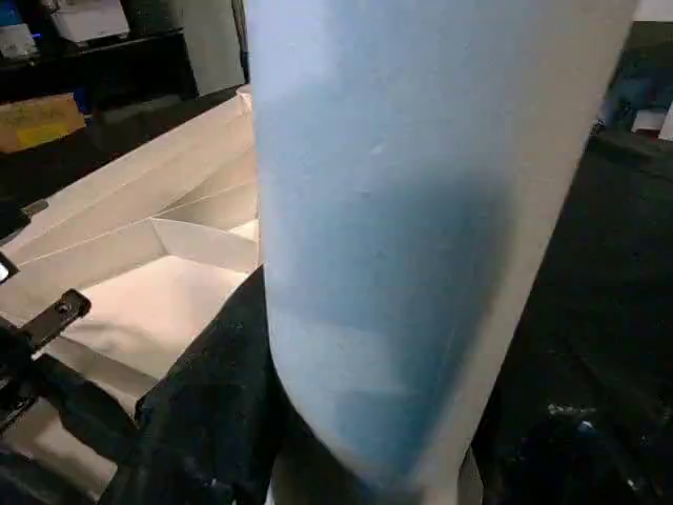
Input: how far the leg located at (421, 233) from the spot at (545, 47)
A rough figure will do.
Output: Roughly 2 centimetres.
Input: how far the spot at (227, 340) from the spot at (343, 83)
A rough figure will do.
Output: Roughly 5 centimetres.
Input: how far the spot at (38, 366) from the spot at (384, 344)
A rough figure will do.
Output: Roughly 24 centimetres.
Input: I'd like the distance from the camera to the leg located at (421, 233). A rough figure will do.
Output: Roughly 5 centimetres.
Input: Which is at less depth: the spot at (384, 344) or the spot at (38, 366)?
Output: The spot at (384, 344).
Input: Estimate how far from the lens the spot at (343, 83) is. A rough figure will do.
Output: Roughly 4 centimetres.
